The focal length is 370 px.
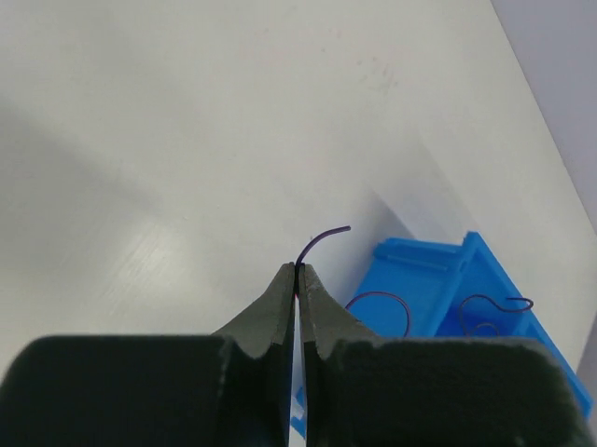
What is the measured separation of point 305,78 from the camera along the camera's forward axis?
1.138 ft

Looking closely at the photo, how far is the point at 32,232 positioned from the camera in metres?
0.24

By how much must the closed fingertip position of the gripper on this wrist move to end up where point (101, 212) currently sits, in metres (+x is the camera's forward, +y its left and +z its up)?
(0.114, 0.143, 0.029)

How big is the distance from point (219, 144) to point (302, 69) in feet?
0.37

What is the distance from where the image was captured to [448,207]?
0.49 meters

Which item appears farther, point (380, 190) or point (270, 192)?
point (380, 190)

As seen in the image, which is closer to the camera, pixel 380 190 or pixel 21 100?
pixel 21 100

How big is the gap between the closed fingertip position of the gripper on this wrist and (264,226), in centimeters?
19.1

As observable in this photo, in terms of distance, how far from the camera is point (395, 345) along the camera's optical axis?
33 mm

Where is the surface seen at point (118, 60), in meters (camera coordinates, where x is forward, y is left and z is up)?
(0.260, 0.131, 0.121)

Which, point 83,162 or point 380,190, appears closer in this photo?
point 83,162

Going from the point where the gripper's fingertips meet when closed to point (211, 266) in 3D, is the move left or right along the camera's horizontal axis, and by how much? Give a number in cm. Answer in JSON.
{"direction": "left", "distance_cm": 7.5}

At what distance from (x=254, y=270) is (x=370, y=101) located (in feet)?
0.72

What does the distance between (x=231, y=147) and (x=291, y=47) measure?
112mm

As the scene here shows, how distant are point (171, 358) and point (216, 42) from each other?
12.52 inches

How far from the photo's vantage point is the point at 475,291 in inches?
16.26

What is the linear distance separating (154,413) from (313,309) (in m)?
0.07

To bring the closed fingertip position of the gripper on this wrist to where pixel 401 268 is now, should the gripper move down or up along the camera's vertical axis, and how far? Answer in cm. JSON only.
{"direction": "down", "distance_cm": 2.4}

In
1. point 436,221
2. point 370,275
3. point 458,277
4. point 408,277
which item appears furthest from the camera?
point 436,221

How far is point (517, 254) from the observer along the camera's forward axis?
60.6 centimetres

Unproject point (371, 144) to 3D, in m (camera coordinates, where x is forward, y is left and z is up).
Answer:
(0.401, -0.078, 0.093)

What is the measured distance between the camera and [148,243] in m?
0.28

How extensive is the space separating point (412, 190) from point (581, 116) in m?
0.37

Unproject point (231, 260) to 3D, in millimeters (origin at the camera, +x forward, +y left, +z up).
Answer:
(323, 61, -27)

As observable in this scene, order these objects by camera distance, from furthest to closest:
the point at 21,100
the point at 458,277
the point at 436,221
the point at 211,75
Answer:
the point at 436,221, the point at 458,277, the point at 211,75, the point at 21,100

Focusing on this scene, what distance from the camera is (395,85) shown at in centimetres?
41.3

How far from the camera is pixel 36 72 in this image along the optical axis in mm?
236
